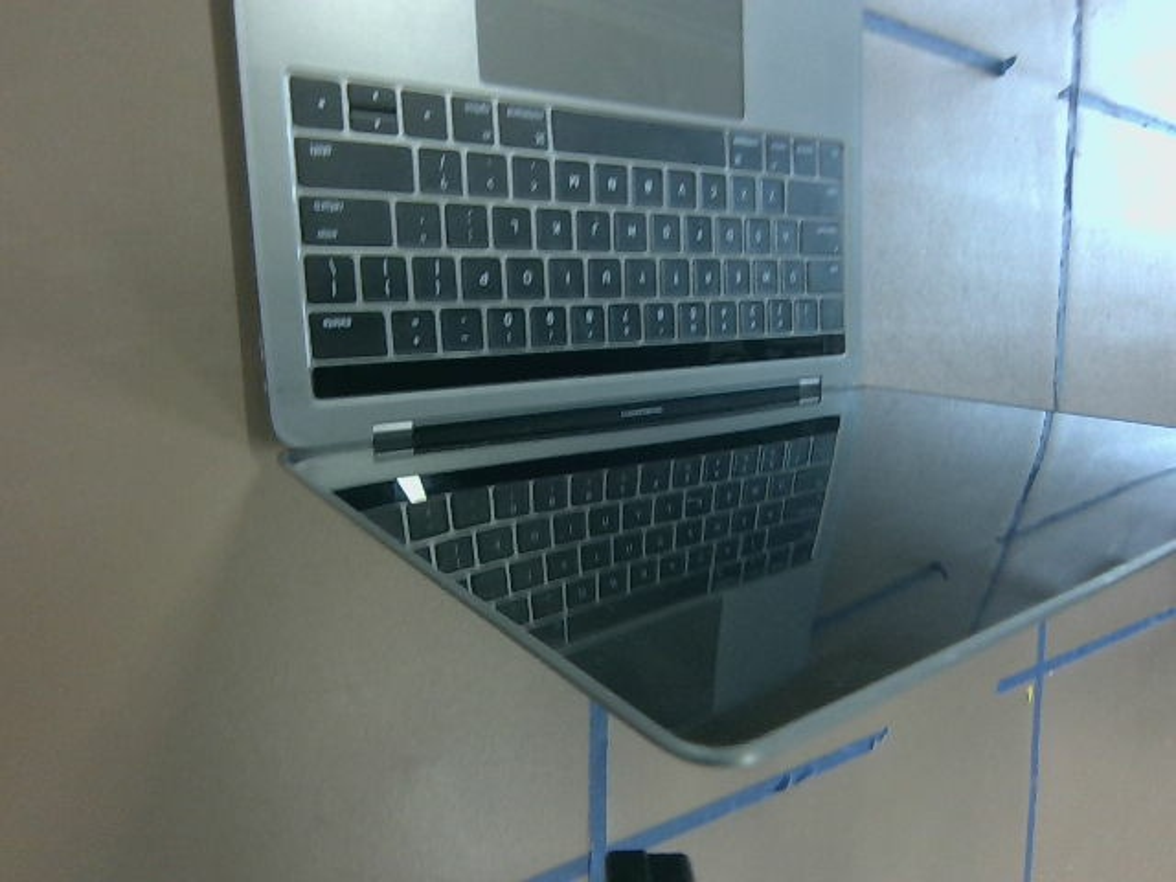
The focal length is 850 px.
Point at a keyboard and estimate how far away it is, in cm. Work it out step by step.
Pixel: (491, 239)
Edge pixels: (564, 109), (584, 373)
Apparent size = √((584 − 564)² + (373 − 109)²) = 265 px
Real size ≈ 10.3 cm
Depth = focal length × real size ÷ apparent size = 850 × 10.3 ÷ 265 = 33.0 cm
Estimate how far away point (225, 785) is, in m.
0.288
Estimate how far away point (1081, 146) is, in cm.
58.9
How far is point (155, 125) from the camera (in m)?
0.258
